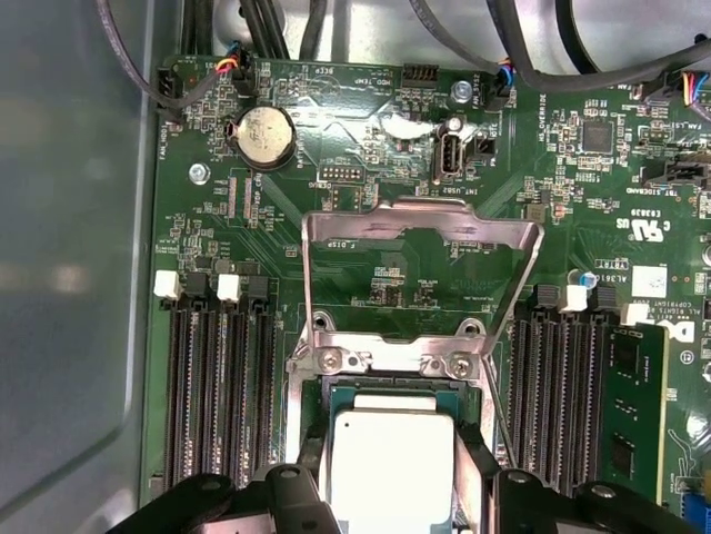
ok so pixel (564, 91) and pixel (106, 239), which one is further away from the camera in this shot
Pixel (564, 91)
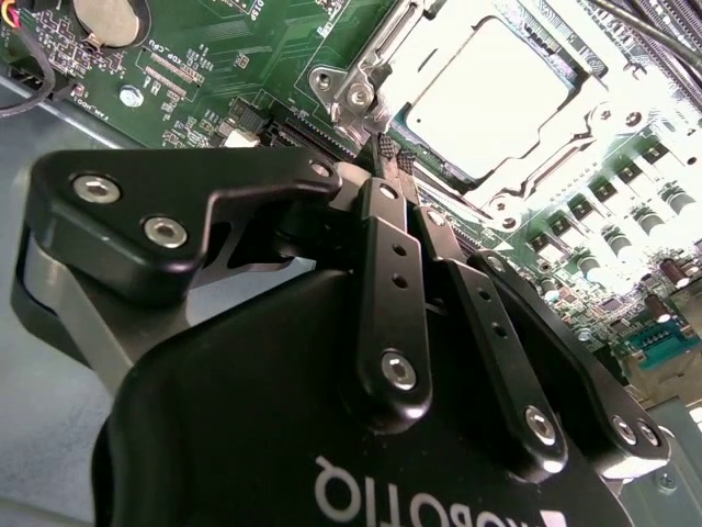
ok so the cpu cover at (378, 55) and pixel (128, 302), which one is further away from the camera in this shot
The cpu cover at (378, 55)
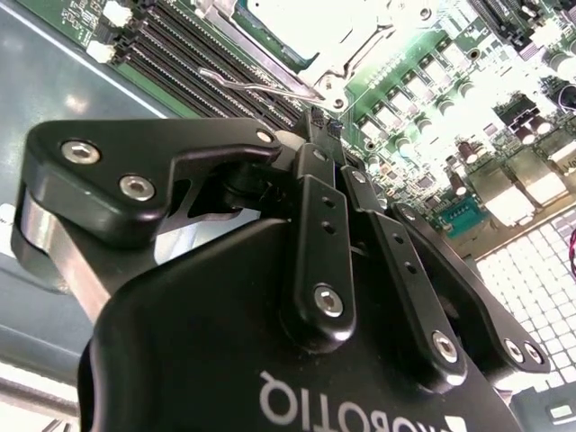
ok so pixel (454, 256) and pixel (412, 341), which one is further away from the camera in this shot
Pixel (454, 256)
